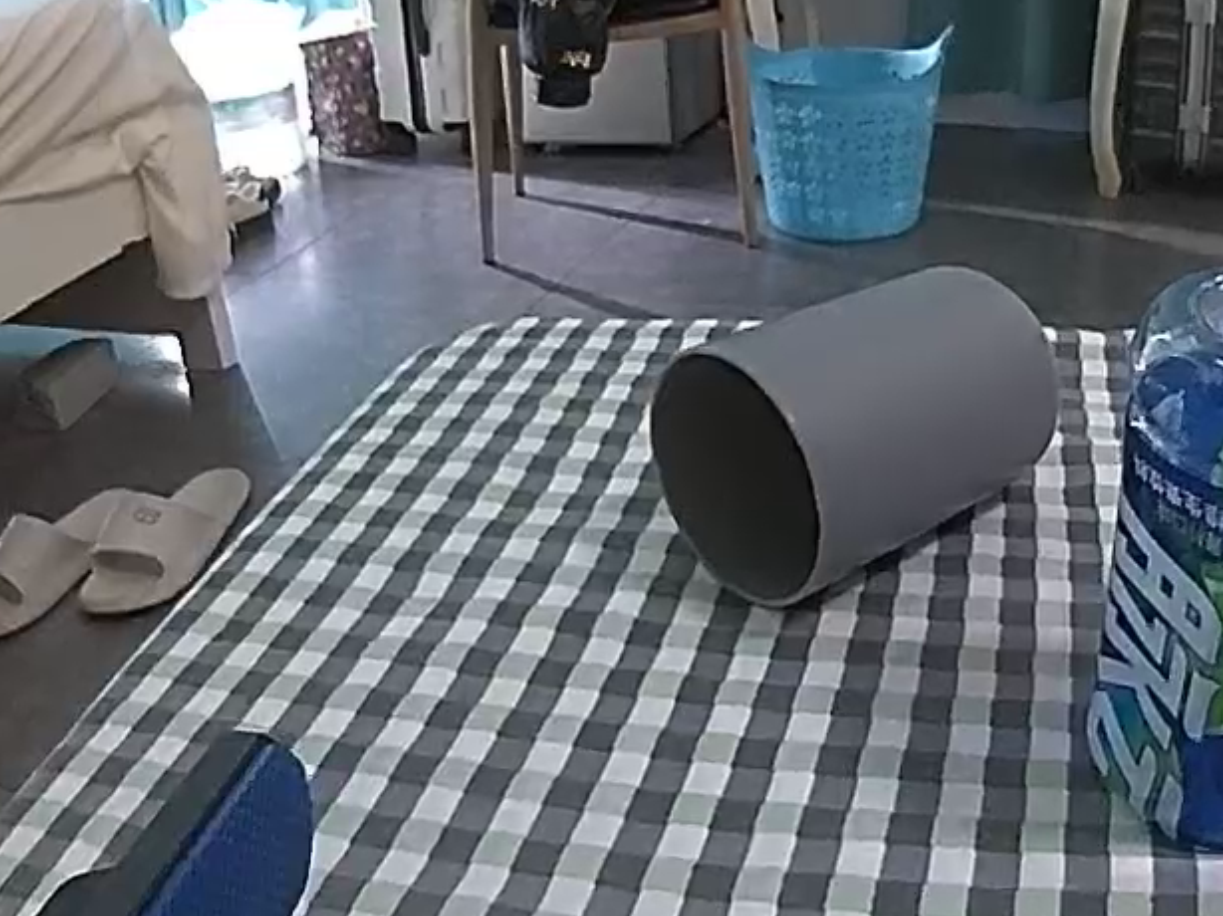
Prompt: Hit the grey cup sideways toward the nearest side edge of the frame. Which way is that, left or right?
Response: right

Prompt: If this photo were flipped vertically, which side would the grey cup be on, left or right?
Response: right

